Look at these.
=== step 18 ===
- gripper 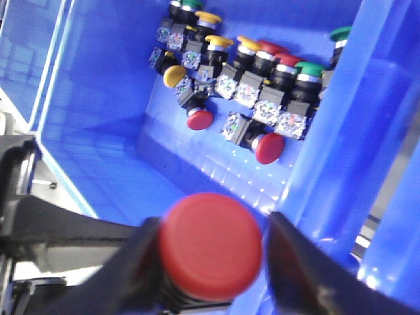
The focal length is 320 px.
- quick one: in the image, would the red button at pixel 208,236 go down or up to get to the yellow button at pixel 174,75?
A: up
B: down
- A
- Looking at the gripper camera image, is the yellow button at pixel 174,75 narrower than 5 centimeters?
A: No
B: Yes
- B
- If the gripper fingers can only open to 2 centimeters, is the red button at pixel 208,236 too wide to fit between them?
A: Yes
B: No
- A
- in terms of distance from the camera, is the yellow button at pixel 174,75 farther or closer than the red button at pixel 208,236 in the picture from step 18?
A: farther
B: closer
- A
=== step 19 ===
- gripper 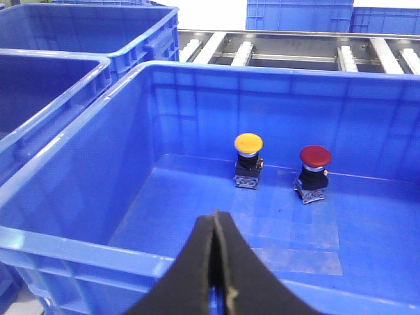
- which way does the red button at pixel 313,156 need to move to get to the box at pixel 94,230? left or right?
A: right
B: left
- B
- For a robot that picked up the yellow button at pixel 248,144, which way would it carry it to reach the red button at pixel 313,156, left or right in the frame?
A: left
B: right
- B
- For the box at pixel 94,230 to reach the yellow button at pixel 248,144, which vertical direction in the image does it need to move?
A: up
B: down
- A
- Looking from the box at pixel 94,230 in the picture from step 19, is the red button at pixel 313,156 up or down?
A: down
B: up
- B
